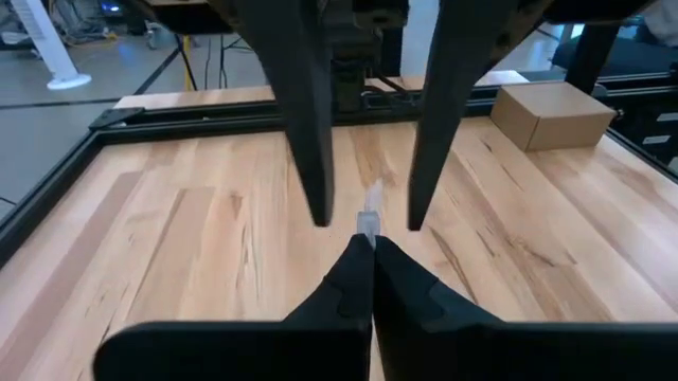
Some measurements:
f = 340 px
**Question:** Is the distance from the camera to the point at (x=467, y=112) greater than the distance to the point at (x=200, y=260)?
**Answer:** yes

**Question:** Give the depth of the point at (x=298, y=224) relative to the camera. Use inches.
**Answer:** 14.1 inches

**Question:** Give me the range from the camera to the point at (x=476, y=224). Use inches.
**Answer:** 13.8 inches

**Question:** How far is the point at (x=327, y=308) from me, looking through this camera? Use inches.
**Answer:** 2.4 inches

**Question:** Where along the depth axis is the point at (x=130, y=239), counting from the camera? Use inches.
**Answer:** 13.7 inches

